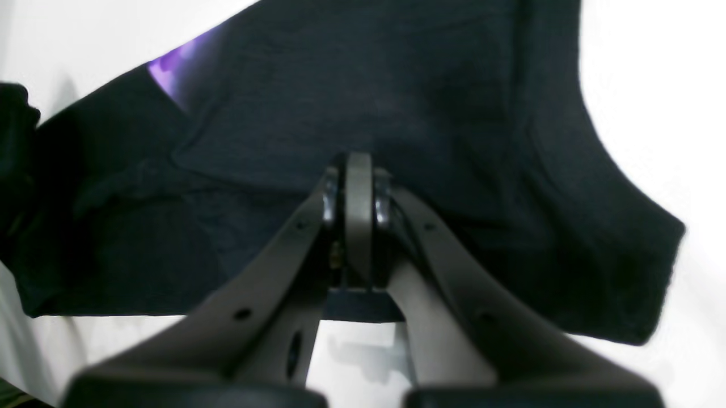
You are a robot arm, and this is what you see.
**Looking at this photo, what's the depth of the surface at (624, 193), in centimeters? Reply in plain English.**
In this image, the depth of the surface at (624, 193) is roughly 13.4 centimeters.

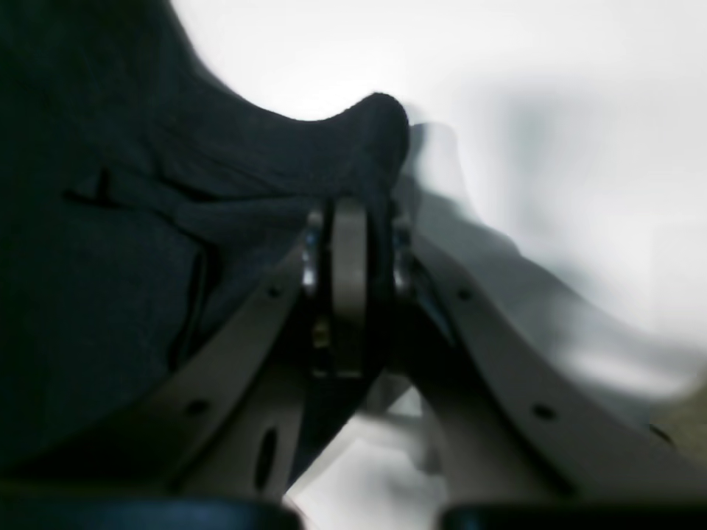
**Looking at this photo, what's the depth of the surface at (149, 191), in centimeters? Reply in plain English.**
In this image, the depth of the surface at (149, 191) is roughly 16.1 centimeters.

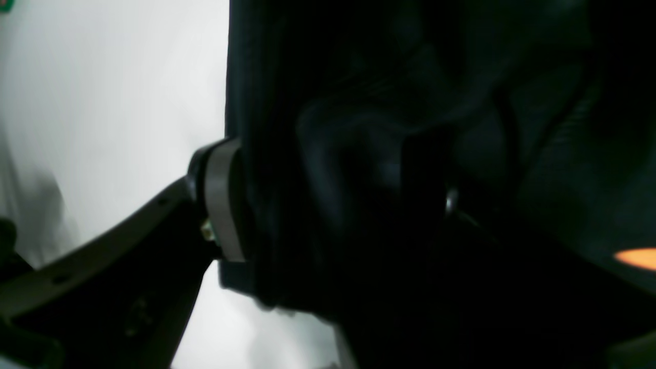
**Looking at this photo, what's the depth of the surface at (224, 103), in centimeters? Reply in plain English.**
In this image, the depth of the surface at (224, 103) is roughly 19.0 centimeters.

